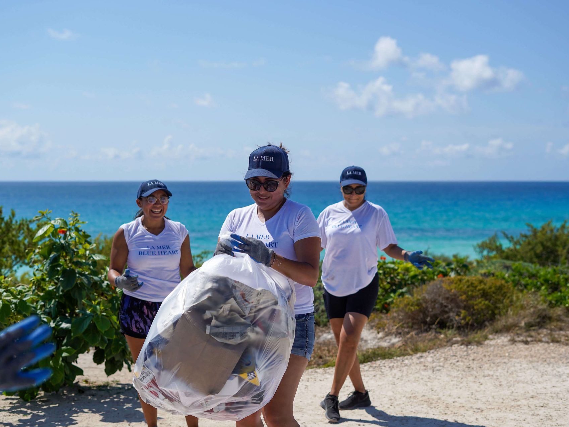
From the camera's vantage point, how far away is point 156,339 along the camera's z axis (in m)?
2.36

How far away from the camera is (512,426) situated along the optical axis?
13.5 ft

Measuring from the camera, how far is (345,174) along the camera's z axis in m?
4.71

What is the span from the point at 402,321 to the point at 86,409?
4306mm

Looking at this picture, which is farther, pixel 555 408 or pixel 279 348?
pixel 555 408

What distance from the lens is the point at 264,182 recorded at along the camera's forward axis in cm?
288

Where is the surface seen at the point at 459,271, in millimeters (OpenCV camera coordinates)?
(2909, 956, 8565)

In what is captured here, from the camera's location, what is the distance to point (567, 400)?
182 inches

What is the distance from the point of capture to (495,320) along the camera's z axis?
22.7ft

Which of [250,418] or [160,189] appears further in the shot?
[160,189]

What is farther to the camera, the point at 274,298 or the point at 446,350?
the point at 446,350

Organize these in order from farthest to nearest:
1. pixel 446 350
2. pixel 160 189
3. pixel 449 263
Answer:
pixel 449 263, pixel 446 350, pixel 160 189

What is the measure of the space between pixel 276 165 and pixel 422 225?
141 ft

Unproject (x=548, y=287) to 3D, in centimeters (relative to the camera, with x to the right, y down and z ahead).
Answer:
(394, 111, 770)

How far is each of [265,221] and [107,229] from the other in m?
40.1

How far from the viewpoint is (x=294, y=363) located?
9.25ft

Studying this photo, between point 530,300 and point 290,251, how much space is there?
5334 mm

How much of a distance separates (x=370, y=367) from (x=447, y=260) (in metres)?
6.96

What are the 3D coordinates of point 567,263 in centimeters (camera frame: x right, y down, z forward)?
(538, 94, 977)

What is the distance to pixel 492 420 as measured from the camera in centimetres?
427

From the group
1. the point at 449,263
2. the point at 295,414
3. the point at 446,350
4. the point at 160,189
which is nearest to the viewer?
the point at 160,189

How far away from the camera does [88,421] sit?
4321 mm

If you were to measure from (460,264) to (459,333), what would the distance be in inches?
85.9
